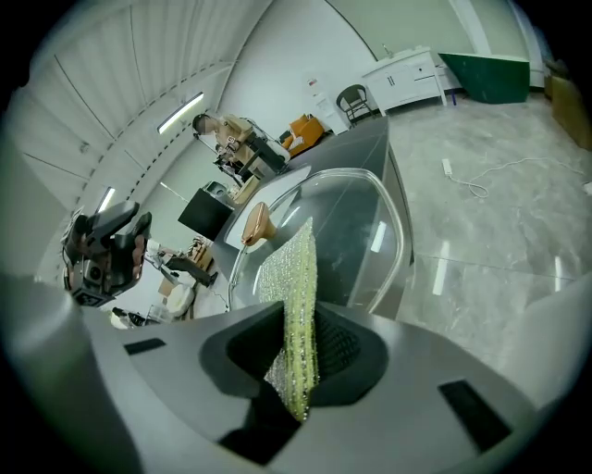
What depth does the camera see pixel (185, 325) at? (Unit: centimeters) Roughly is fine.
approximately 6 centimeters

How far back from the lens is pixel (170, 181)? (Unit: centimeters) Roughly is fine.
approximately 325 centimeters

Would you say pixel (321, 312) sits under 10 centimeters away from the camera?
yes

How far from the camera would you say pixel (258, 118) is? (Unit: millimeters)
approximately 3193 millimeters

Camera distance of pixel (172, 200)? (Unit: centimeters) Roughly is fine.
approximately 335 centimeters

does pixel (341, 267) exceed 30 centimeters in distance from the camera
no

